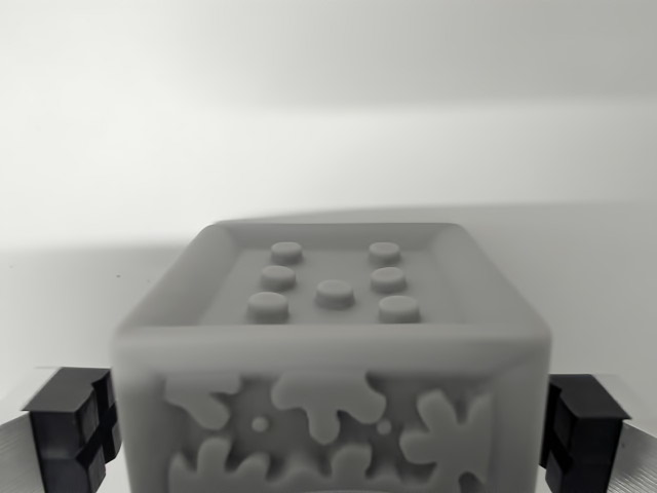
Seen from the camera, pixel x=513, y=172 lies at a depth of 108 mm.
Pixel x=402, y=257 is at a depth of 99 mm.
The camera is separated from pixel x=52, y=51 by 101 mm.
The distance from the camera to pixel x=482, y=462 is 72 mm.
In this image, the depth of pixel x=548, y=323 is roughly 118 mm.
